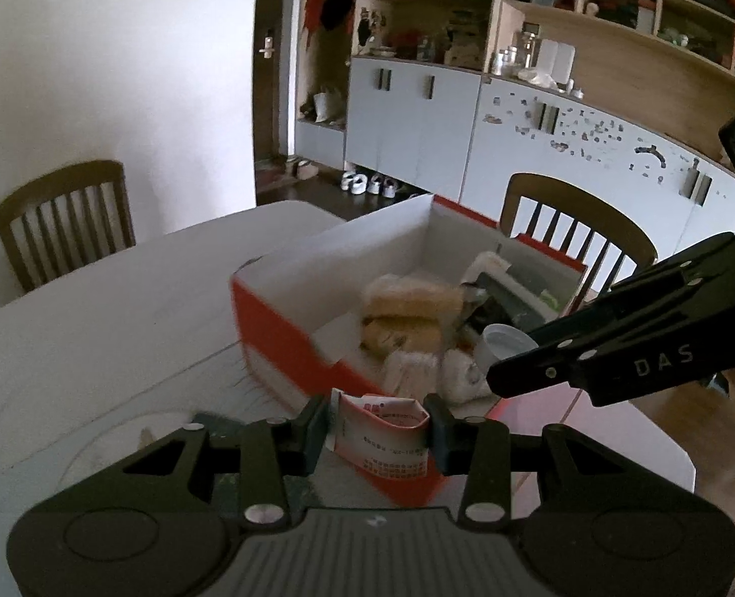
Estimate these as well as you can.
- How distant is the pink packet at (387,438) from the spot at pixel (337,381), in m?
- Best guess: 0.106 m.
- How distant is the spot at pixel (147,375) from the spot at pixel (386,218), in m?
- Best guess: 0.301 m.
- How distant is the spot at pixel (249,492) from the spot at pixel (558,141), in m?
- Best guess: 1.949 m.
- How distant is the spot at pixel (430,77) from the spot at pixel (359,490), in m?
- Best guess: 2.205 m.
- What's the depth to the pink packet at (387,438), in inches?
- Looks like 5.1 in.
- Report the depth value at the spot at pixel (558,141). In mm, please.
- 1558 mm from the camera.
